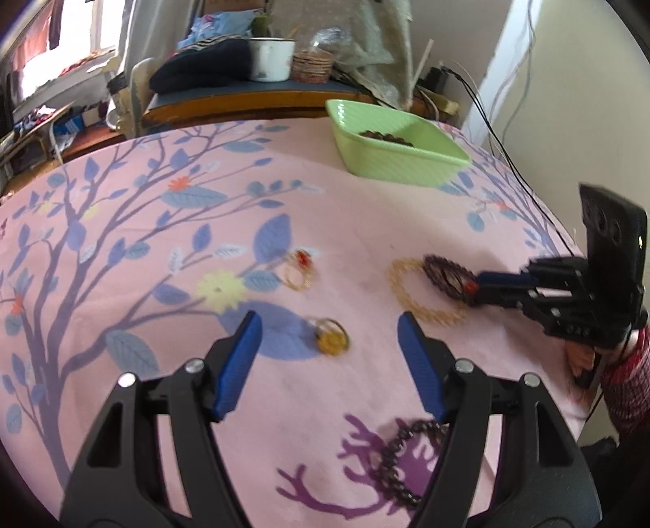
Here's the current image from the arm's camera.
Prompt: Quick one: depth of the spot at (307,226)? Roughly is fine. Tell me briefly.
Response: Estimated at 0.20 metres.

Prompt: How far is the spot at (250,247) from where the picture was taken? Roughly is fine. Tell me briefly.
Response: 0.18 metres from the camera.

Prompt: Can you tell if the spot at (368,393) is more than 0.06 metres away from the camera? Answer yes or no.
Response: yes

Prompt: Judging by depth only, is the spot at (143,307) nearer to the viewer than the spot at (239,82)? Answer yes or no.
Response: yes

Prompt: Which is closer to where the photo was taken from, the spot at (125,335) or the spot at (277,55)? Answer in a sentence.
Response: The spot at (125,335) sits closer.

Prompt: If you stretched a string from the spot at (250,247) straight to the spot at (143,307), how long would it be? Roughly is fine. Tell me briefly.
Response: Somewhere around 0.09 metres.

